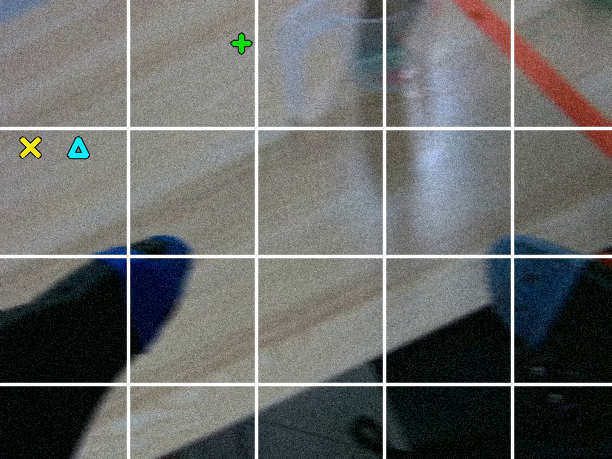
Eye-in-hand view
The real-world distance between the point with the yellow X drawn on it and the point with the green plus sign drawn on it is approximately 25 centimeters.
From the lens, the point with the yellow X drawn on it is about 39 centimeters away.
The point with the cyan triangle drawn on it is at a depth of 38 centimeters.
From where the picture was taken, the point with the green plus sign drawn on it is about 38 centimeters away.
